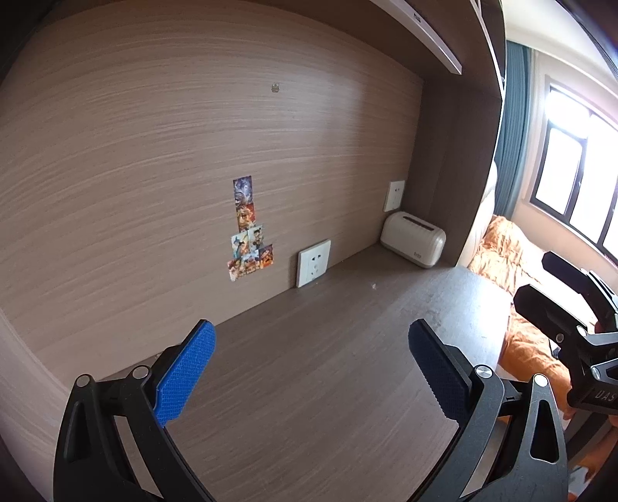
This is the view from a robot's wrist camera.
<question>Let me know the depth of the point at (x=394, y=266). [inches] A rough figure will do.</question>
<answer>23 inches.</answer>
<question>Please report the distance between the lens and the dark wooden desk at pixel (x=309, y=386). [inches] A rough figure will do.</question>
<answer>12 inches.</answer>
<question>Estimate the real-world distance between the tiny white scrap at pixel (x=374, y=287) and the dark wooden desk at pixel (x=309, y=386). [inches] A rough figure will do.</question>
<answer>11 inches.</answer>
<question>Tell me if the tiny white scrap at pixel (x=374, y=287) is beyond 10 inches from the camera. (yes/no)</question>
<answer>Yes.</answer>
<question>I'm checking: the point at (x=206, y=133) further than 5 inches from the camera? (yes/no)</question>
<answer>Yes.</answer>
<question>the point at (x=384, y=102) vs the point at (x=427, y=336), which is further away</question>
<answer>The point at (x=384, y=102).</answer>
